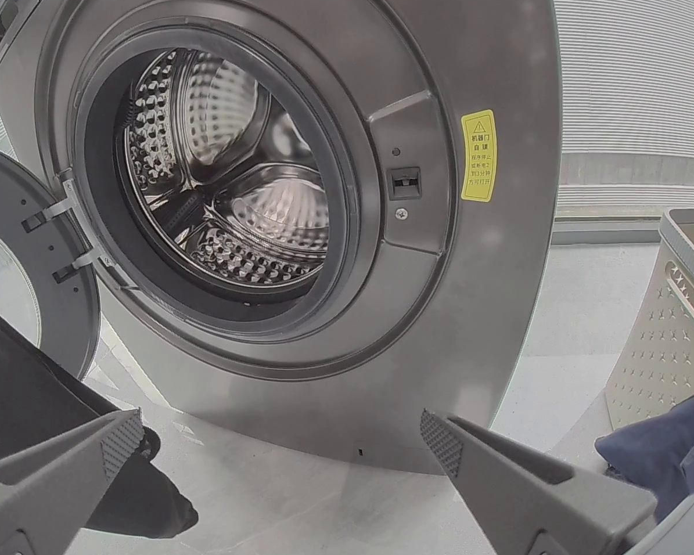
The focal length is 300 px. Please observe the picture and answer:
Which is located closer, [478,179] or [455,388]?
[478,179]

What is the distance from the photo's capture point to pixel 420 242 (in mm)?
219

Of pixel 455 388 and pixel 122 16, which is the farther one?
pixel 455 388

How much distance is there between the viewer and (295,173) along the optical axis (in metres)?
0.50

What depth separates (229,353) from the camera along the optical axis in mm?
367

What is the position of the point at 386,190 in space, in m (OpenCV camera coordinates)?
(0.028, -0.059, 0.204)

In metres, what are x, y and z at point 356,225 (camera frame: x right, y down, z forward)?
(0.007, -0.038, 0.220)

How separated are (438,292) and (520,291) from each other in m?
0.06

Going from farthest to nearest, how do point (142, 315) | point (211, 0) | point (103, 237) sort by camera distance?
point (142, 315) → point (103, 237) → point (211, 0)

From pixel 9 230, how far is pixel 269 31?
0.36m

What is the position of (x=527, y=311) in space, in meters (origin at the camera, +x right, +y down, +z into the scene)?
(0.143, 0.027, 0.228)

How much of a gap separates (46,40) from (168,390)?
589 millimetres

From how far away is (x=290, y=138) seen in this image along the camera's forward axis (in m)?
0.46

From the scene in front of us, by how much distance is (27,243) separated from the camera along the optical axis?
225mm

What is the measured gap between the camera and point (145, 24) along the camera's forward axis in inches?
5.79

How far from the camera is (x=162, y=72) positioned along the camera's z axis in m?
0.39

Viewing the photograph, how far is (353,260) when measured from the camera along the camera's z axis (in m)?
0.24

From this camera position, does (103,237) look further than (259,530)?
No

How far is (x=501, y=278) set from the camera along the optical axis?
217 millimetres

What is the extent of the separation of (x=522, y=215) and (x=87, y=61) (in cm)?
37.9

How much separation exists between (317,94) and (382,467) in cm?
51.4

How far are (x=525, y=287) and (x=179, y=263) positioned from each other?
39.7 centimetres

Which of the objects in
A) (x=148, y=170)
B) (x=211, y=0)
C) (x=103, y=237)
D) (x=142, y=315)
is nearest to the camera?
(x=211, y=0)
